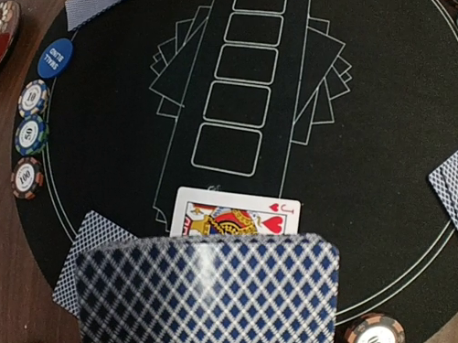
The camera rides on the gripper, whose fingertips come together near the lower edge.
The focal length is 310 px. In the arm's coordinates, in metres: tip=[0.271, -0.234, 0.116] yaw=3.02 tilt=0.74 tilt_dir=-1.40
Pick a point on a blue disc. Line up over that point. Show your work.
Blue disc: at (56, 57)
Going straight down, the gripper lands at: (215, 327)
Gap right in the picture ≈ -0.195 m
Gap up in the picture ≈ 0.211 m
Picture right, in the arm's axes = (cos(yaw), sin(yaw)) = (cos(3.02), sin(3.02)) = (-0.993, 0.121)
Picture up, in the arm's axes = (-sin(yaw), cos(yaw)) = (-0.121, -0.993)
Move = gap right * picture right + gap up * picture up = -0.195 * (-0.993, 0.121) + 0.211 * (-0.121, -0.993) = (0.168, -0.233) m
Goal = tip + move = (0.271, -0.234) + (0.168, -0.233) = (0.439, -0.467) m
Length of the move = sqrt(0.168^2 + (-0.233)^2) = 0.287 m
Lined up before the move (within 0.02 m)? 0.287 >= 0.02, so no
